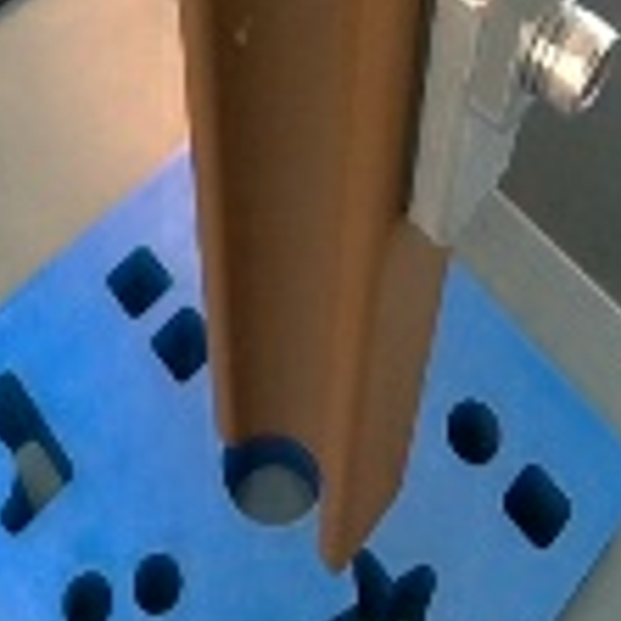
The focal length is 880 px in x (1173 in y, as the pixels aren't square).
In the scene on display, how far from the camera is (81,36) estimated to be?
504 millimetres

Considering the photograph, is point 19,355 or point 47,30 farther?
point 47,30

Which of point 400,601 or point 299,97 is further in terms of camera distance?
point 400,601

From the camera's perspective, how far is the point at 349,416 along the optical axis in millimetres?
170

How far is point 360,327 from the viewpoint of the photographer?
5.93 inches

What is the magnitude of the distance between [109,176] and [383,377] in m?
0.325

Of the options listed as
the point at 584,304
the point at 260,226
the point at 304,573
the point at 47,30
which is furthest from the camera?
the point at 47,30

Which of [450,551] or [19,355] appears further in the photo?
[19,355]

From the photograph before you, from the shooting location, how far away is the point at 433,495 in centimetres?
34.5

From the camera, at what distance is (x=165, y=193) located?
1.308ft

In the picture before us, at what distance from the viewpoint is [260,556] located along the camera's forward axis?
1.090 ft

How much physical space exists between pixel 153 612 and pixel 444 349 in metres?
0.143

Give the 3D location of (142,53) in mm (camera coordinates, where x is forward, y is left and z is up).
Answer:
(501, 98, 113)

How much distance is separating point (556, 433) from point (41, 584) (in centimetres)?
20.6

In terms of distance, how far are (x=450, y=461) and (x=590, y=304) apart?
5.28 inches

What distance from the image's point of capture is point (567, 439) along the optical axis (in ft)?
1.175

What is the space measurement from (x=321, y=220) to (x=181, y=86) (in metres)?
0.348

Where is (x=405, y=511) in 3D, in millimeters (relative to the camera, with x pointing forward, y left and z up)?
(342, -36, -58)

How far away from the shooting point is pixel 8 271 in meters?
0.436

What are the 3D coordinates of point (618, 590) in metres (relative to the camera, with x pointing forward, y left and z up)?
(0.386, -0.133, -0.090)

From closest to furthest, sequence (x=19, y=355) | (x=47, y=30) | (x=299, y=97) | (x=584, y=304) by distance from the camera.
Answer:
(x=299, y=97) → (x=19, y=355) → (x=584, y=304) → (x=47, y=30)

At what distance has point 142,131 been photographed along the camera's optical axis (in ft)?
1.565

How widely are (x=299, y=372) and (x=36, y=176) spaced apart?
0.309 meters
